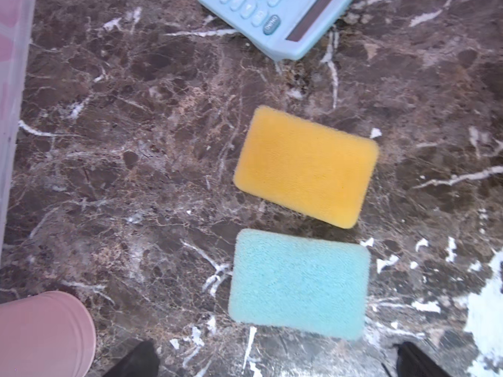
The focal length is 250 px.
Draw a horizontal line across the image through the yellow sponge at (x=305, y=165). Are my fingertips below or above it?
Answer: In the image, the fingertips are below the yellow sponge at (x=305, y=165).
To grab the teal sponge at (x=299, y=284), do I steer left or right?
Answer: The answer is right.
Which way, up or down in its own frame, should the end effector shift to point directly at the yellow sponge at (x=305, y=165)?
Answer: Shift up.
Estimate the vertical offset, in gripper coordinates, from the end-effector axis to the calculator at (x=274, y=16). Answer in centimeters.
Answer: The up/down move of the end effector in its own frame that lines it up with the calculator at (x=274, y=16) is 13.2 cm up.
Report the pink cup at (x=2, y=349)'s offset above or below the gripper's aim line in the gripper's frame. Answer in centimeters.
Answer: The up/down move of the end effector in its own frame that lines it up with the pink cup at (x=2, y=349) is 7.0 cm down.
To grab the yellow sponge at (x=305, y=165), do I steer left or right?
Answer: The answer is right.
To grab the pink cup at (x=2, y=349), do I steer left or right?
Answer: The answer is left.
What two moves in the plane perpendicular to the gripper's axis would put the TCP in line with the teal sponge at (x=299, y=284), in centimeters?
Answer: Move the gripper 2.0 cm right and 5.2 cm down.
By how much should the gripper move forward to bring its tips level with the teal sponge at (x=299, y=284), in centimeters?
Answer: The teal sponge at (x=299, y=284) is 9.5 cm ahead.
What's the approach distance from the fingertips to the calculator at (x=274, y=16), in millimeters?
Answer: Something like 203 mm.
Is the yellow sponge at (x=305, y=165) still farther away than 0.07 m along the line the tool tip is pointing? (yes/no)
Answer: yes
